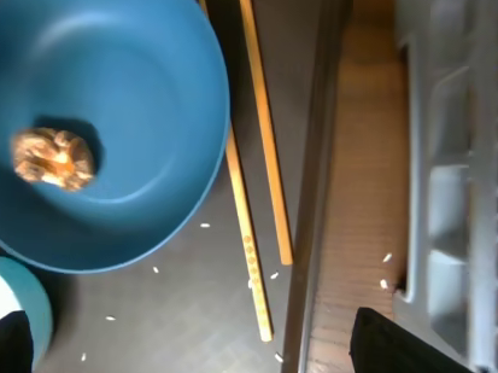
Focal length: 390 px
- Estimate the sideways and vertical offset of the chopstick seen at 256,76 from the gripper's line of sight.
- 3.9 centimeters to the right; 3.8 centimeters up
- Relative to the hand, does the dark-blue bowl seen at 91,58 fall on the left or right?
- left
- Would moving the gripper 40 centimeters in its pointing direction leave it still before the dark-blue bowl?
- no
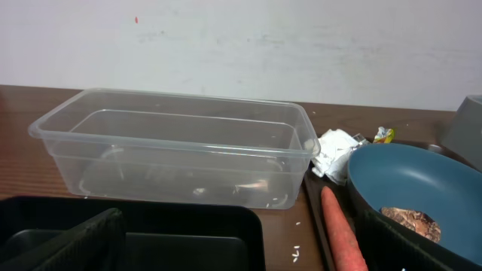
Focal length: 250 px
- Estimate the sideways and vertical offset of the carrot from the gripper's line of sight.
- 10.3 centimeters to the right; 13.5 centimeters down
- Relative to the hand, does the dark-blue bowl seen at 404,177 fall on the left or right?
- right
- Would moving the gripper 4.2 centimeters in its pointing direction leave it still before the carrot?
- yes
